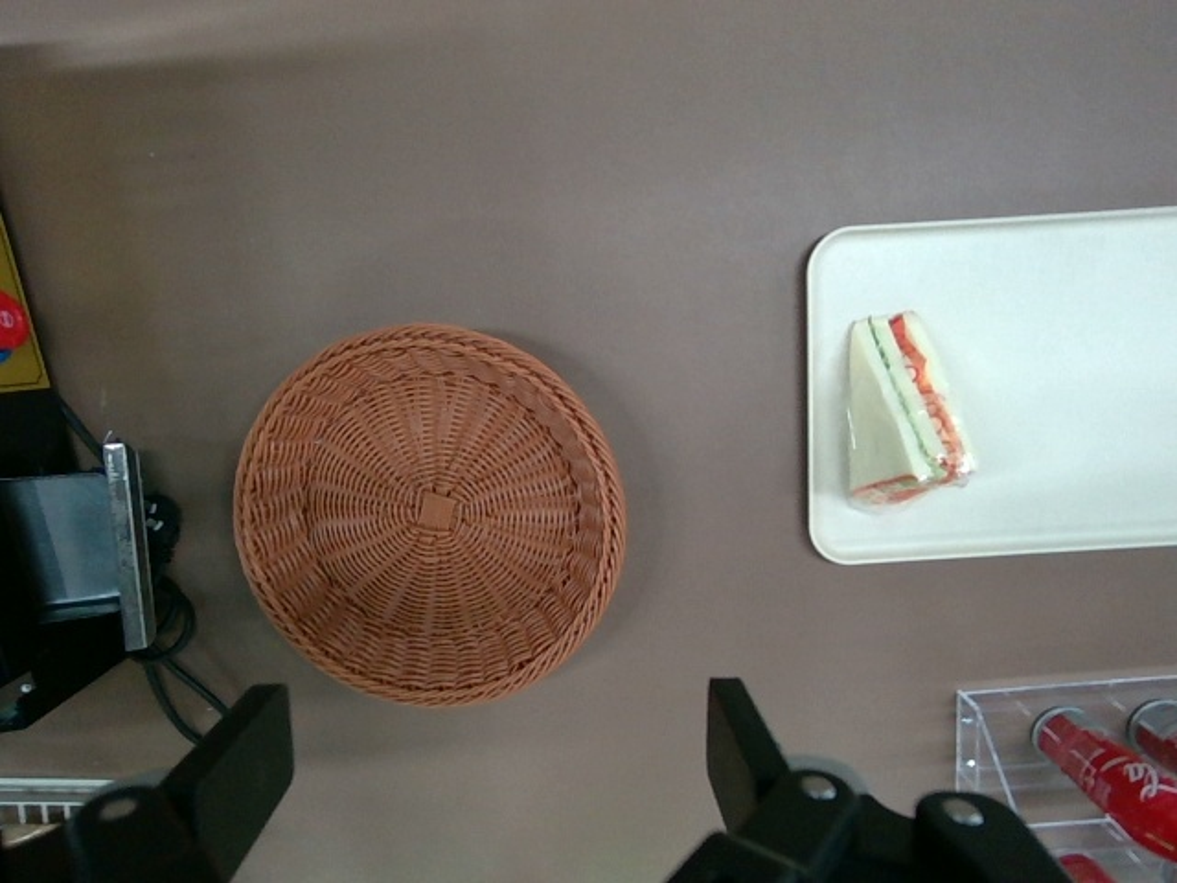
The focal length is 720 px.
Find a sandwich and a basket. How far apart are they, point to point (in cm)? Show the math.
Sandwich: at (909, 446), depth ≈ 48.3 cm
Basket: at (431, 504), depth ≈ 56.9 cm
Offset in the image plane ≈ 34.7 cm
Depth offset = 56.9 - 48.3 = 8.6 cm
Total distance = √(offset in the image plane² + depth offset²) = √(34.7² + 8.6²) = 35.7 cm
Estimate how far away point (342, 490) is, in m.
0.569
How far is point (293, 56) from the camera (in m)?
0.527
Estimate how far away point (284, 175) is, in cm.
54.1
